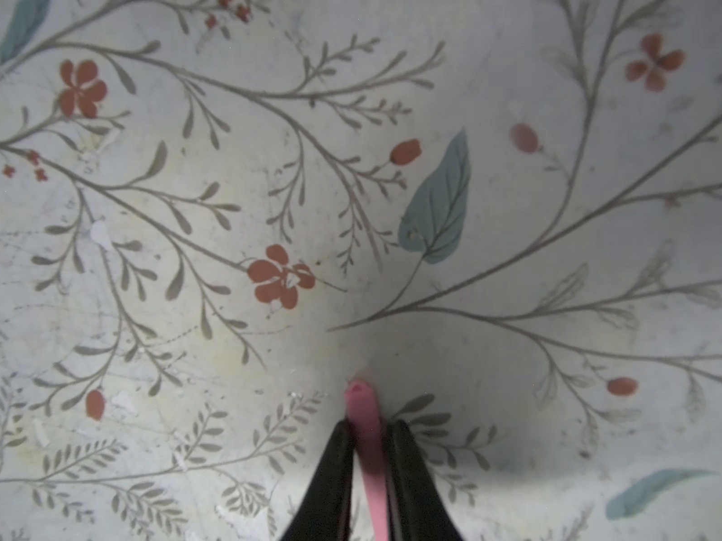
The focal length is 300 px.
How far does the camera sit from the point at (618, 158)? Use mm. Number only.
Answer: 74
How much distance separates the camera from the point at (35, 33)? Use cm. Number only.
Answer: 8.8
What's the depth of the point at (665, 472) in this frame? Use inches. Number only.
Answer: 3.4
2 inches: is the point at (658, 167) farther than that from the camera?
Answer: yes
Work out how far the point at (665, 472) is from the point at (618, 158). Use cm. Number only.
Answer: 8.7
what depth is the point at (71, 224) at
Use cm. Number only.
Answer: 9.7
